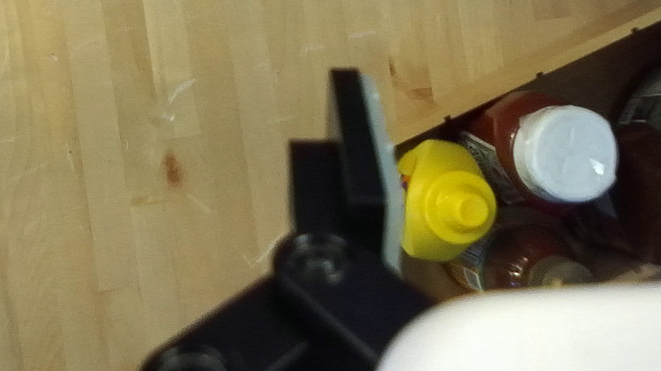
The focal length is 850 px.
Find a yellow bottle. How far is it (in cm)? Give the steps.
Pixel: (448, 204)
Endpoints: (445, 141), (451, 259)
Span in the image = √((451 − 445)² + (259 − 141)²) = 118 px
Actual span ≈ 6.7 cm
Distance = focal length × actual span ÷ span in the image = 850 × 6.7 ÷ 118 = 48.3 cm
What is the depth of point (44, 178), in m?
0.587
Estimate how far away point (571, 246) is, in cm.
53.5
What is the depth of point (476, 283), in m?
0.510
